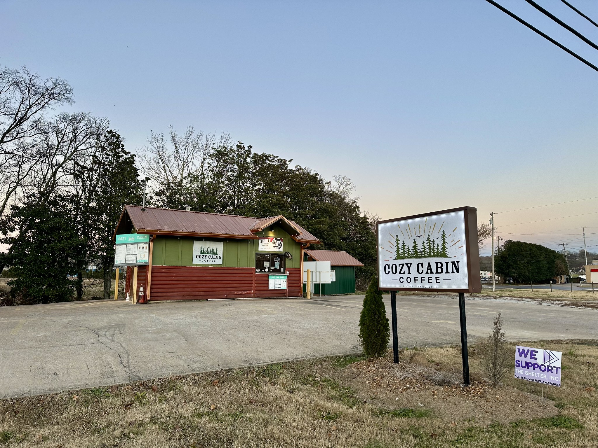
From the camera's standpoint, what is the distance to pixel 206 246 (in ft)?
56.5

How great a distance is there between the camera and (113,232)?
2581cm

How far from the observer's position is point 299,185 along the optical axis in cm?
3875

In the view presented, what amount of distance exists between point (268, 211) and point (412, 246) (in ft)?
90.4

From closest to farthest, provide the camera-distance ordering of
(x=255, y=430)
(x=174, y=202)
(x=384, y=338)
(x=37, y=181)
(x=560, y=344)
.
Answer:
(x=255, y=430)
(x=384, y=338)
(x=560, y=344)
(x=37, y=181)
(x=174, y=202)

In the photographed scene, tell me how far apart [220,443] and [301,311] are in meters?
9.13

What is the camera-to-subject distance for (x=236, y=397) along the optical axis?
507 cm

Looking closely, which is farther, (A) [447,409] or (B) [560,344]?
(B) [560,344]

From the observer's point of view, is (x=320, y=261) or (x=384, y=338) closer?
(x=384, y=338)

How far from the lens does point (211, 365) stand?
6.36 m

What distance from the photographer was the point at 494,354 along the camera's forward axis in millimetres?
5301

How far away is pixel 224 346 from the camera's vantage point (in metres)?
7.66

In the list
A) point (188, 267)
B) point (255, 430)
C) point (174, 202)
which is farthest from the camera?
point (174, 202)

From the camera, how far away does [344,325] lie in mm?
10461

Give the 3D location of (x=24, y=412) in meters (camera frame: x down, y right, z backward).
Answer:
(2.17, -3.14, -4.41)

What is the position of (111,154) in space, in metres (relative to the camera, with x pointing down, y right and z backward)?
(-5.08, -13.71, -28.16)

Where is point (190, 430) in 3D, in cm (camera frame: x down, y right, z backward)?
(218, -114, -406)

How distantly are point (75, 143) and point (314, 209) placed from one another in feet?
68.5

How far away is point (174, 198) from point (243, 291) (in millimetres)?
15421

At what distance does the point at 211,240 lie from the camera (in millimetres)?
17328

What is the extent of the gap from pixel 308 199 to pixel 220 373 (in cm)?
3326

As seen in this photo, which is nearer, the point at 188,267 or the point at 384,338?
the point at 384,338

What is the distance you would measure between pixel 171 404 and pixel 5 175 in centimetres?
2455
